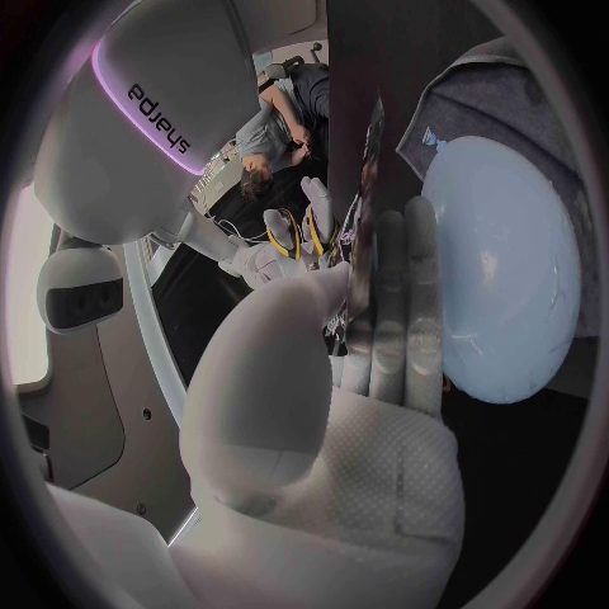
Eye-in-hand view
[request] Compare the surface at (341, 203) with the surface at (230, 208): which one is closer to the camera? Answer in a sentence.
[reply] The surface at (341, 203) is in front.
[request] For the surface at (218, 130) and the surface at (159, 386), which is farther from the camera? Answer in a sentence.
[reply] The more distant is the surface at (159, 386).
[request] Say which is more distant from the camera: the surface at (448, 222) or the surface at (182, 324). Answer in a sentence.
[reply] The more distant is the surface at (182, 324).
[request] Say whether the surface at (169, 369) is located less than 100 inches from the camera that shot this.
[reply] Yes
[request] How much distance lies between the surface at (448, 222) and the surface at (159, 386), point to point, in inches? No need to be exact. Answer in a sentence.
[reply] The distance is about 74 inches.
